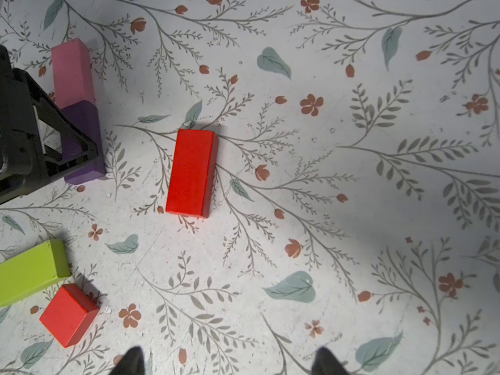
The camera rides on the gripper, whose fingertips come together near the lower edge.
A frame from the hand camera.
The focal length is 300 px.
What planar nudge makes the fingers point straight at the purple block at (x=81, y=113)?

0.126 metres to the left, 0.031 metres up

Which vertical way does the arm shift, in its camera's picture, to aim straight at the pink block at (x=72, y=65)?

up

Sideways, where's the small red block at (x=66, y=318) compared to the fingertips?

0.120 metres to the left

what's the side-to-side gap from the fingers to the pink block at (x=72, y=65)

0.139 metres to the left

How far away along the pointing direction is the pink block at (x=72, y=65) from the gripper fingertips?

about 0.216 metres

